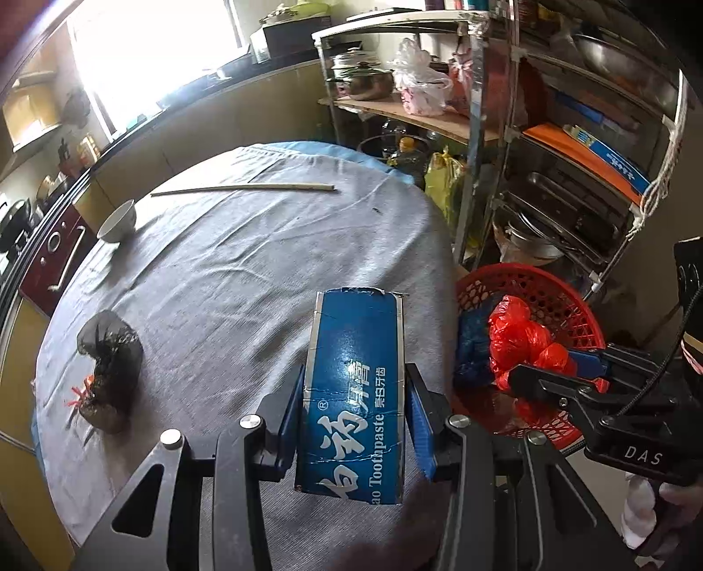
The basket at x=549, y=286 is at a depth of 29.6 centimetres.
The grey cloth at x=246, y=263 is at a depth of 30.4 centimetres.
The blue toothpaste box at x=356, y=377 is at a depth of 10.1 centimetres.
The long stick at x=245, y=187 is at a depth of 41.6 centimetres.
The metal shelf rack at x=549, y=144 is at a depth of 33.0 centimetres.
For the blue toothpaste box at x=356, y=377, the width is 3.9 centimetres.
